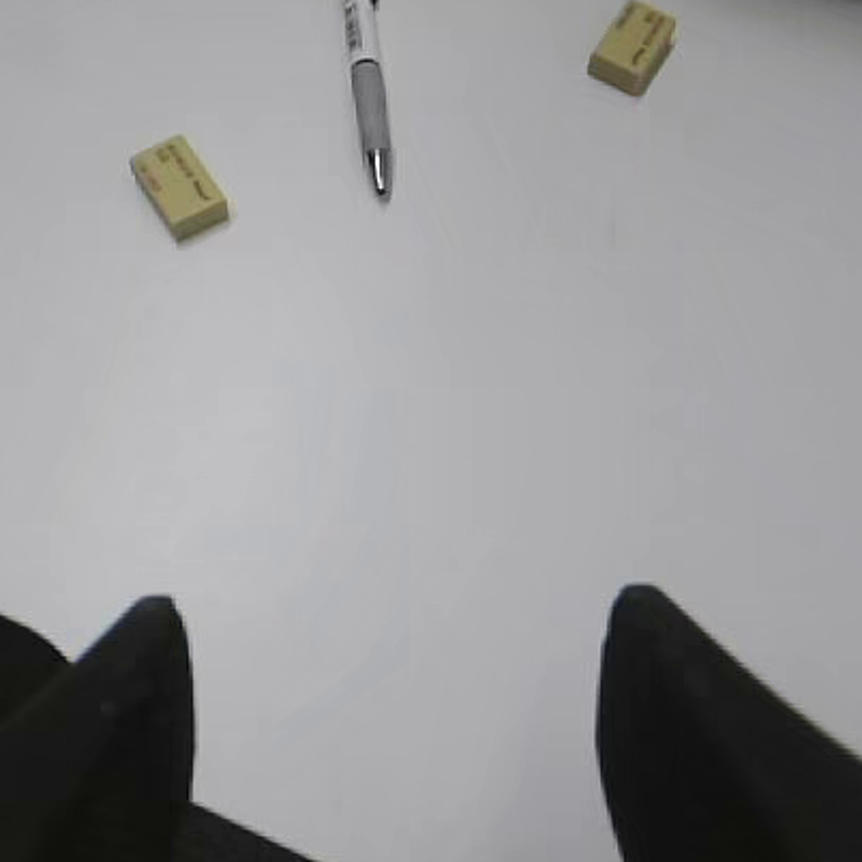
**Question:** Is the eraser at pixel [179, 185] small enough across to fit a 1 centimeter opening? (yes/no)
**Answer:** no

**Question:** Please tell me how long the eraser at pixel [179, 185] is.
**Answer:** 3.4 centimeters

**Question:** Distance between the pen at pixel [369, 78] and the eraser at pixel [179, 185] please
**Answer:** 8.2 centimeters

